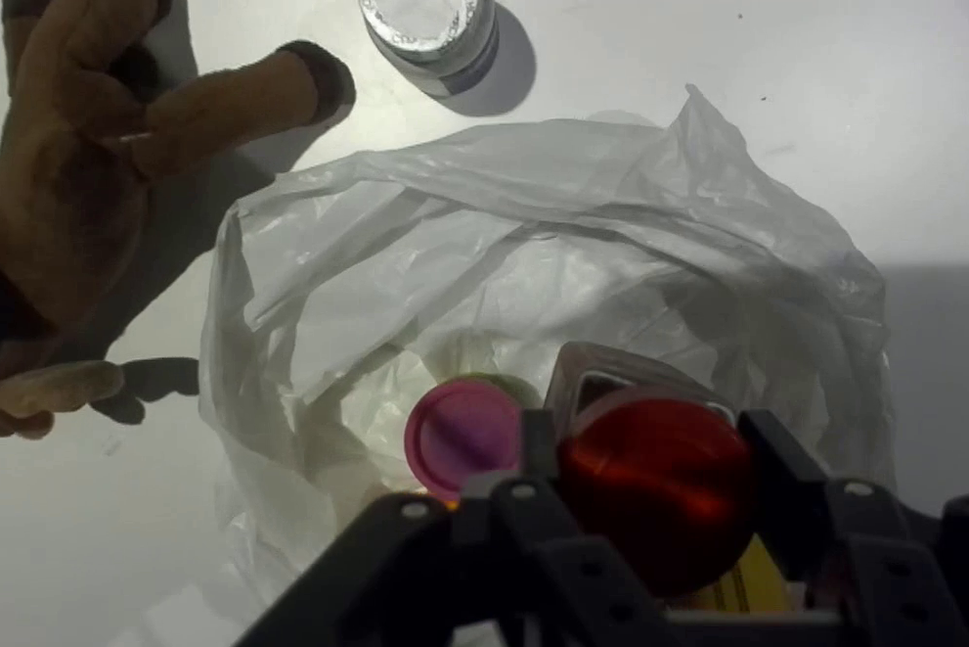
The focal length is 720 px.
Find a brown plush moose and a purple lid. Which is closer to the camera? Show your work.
Brown plush moose: pixel (96, 143), depth ≈ 24.0 cm
Purple lid: pixel (461, 439), depth ≈ 29.1 cm
Compare the depths: 24.0 < 29.1
Answer: brown plush moose
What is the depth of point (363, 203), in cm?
26.8
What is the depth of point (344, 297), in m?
0.295
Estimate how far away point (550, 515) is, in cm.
11.8
